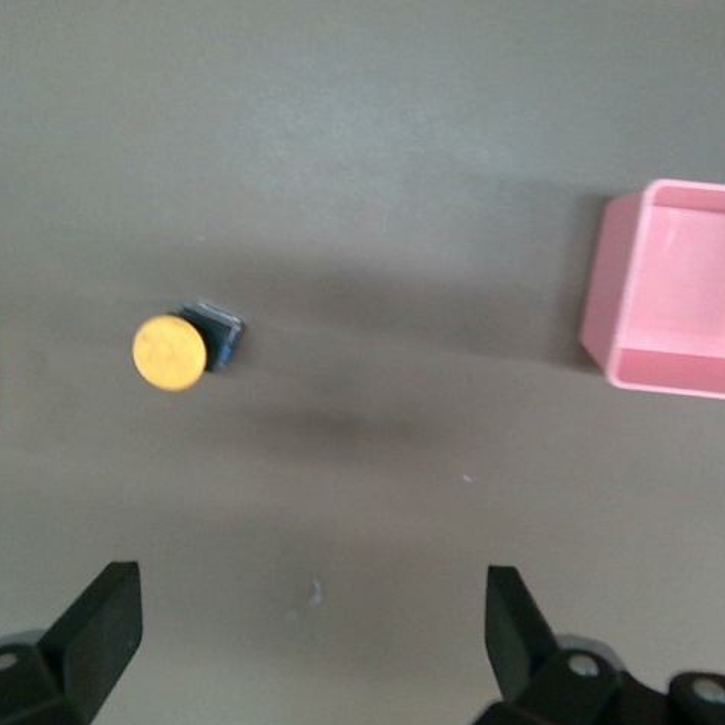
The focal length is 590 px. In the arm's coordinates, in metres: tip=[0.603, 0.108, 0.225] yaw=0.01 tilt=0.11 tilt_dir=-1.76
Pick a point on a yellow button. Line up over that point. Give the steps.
Yellow button: at (169, 348)
Where the gripper would land: (345, 377)
Offset right in the picture ≈ -0.089 m
Offset up in the picture ≈ 0.037 m
Picture right, in the arm's axes = (cos(yaw), sin(yaw)) = (cos(0.01), sin(0.01)) = (1.000, 0.010)
Picture up, in the arm's axes = (-sin(yaw), cos(yaw)) = (-0.010, 1.000)
Move = offset right × picture right + offset up × picture up = -0.089 × (1.000, 0.010) + 0.037 × (-0.010, 1.000) = (-0.089, 0.036) m
New position = tip + move = (0.603, 0.108) + (-0.089, 0.036) = (0.514, 0.144) m
Distance to move = √((-0.089)² + 0.036²) = 0.096 m
Lined up to begin with (within 0.02 m)? 0.096 ≥ 0.02, so no
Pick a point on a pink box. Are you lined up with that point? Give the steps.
Pink box: at (713, 297)
Where the gripper would land: (345, 377)
Offset right in the picture ≈ 0.237 m
Offset up in the picture ≈ 0.052 m
Picture right, in the arm's axes = (cos(yaw), sin(yaw)) = (cos(0.01), sin(0.01)) = (1.000, 0.010)
Picture up, in the arm's axes = (-sin(yaw), cos(yaw)) = (-0.010, 1.000)
Move = offset right × picture right + offset up × picture up = 0.237 × (1.000, 0.010) + 0.052 × (-0.010, 1.000) = (0.236, 0.054) m
New position = tip + move = (0.603, 0.108) + (0.236, 0.054) = (0.839, 0.162) m
Distance to move = √(0.236² + 0.054²) = 0.242 m
Lined up (within 0.02 m)? 0.242 ≥ 0.02, so no
